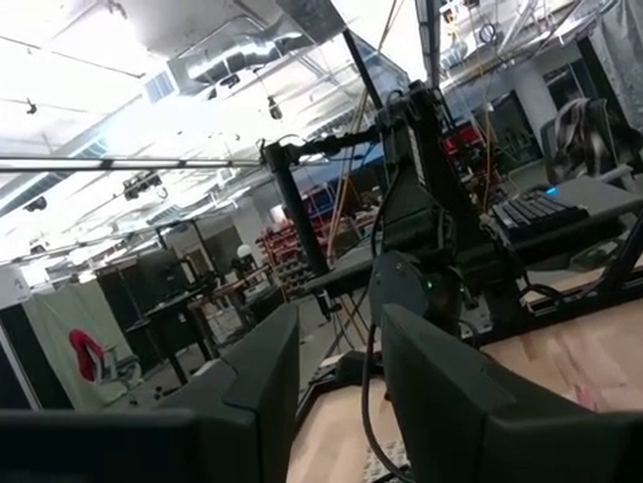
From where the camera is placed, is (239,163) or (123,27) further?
(239,163)

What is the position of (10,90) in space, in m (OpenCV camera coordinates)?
(-2.468, -1.194, 3.294)

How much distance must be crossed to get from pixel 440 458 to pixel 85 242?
565.5 cm

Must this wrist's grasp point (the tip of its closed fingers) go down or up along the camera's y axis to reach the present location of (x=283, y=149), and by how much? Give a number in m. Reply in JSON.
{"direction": "up", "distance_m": 0.251}

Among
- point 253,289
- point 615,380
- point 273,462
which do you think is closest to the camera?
point 273,462

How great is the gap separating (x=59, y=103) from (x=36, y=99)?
21.6 cm

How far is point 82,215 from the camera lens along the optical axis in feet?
15.988

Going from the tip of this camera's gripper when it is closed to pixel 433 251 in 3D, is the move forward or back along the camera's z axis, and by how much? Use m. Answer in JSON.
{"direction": "forward", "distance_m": 0.326}

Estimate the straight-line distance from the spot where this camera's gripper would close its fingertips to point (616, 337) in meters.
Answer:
0.619

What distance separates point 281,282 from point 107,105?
2455mm

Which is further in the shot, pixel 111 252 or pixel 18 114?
pixel 111 252

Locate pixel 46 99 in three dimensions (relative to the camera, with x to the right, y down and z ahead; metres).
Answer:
(-2.368, -1.215, 3.595)

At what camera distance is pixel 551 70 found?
191.04 inches

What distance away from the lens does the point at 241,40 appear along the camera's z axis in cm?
378.0

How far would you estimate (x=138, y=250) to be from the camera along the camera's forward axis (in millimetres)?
5081

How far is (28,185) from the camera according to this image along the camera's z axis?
4290 mm

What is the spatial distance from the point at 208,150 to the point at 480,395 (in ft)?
17.945

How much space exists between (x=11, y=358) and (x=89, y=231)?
1647 mm

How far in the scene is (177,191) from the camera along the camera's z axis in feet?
17.297

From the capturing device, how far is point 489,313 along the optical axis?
765mm

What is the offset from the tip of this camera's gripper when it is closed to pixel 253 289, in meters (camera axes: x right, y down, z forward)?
(-0.741, 0.493, 4.541)

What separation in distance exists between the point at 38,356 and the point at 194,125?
292.2 centimetres

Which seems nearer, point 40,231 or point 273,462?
point 273,462

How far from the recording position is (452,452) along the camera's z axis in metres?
0.068

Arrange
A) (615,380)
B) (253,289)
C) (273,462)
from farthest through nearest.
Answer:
(253,289) → (615,380) → (273,462)

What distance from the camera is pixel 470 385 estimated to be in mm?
66

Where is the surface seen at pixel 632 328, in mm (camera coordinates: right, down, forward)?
(413, 115, 589)
